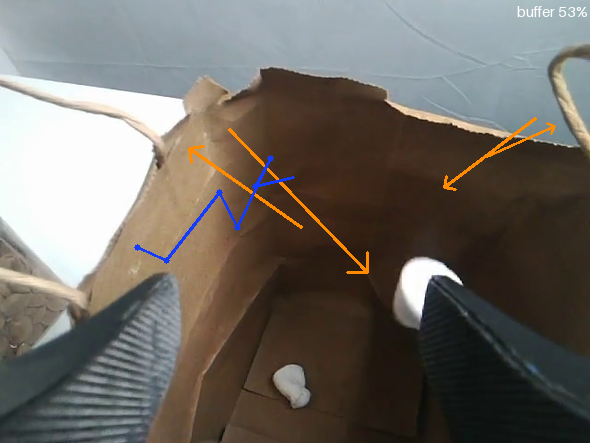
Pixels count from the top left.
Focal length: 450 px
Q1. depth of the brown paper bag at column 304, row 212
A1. Somewhere near 30.7cm.

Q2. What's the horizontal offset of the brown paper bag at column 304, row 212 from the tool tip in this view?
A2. About 0.8cm right.

